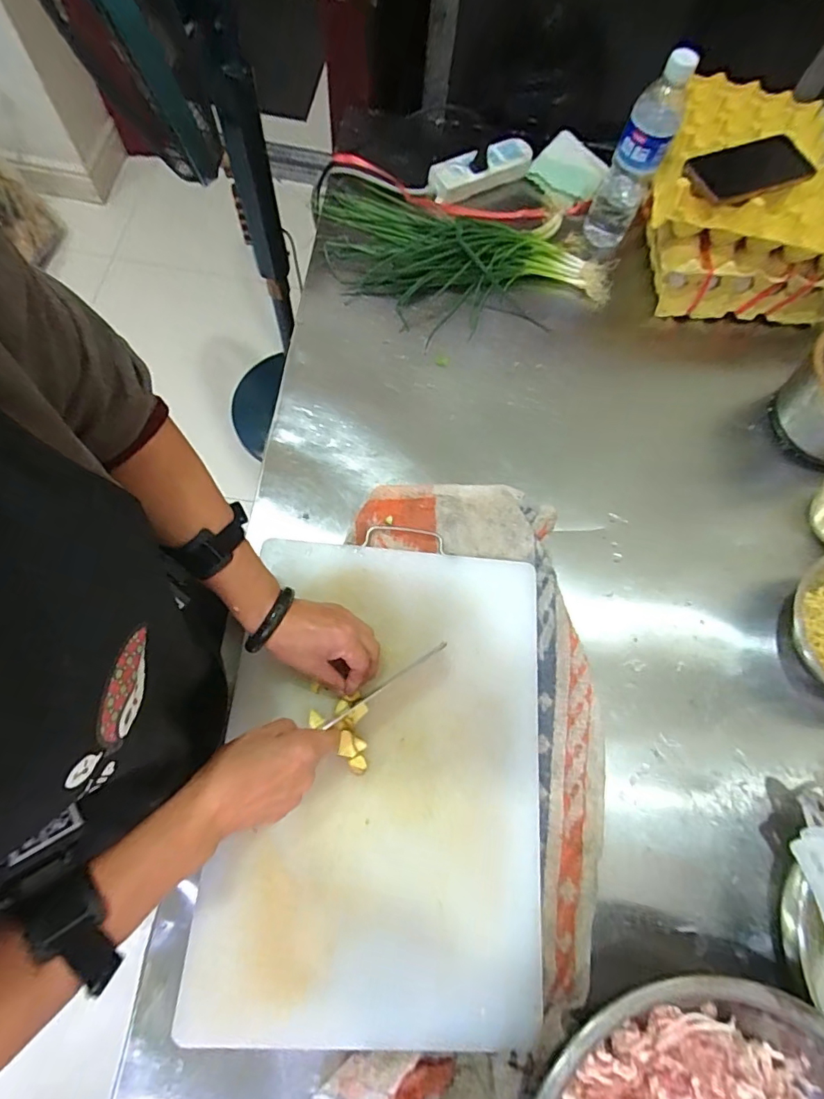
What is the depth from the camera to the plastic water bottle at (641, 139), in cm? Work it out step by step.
Opposite edges: (687, 46), (590, 253)
Physical span across the line of sight ≈ 29.7 cm
Span in pixels = √((687 - 590)² + (253 - 46)²) = 229 px
Focal length ≈ 500 px
Depth = focal length · physical span / span in pixels = 500 · 29.7 / 229 = 64.8 cm
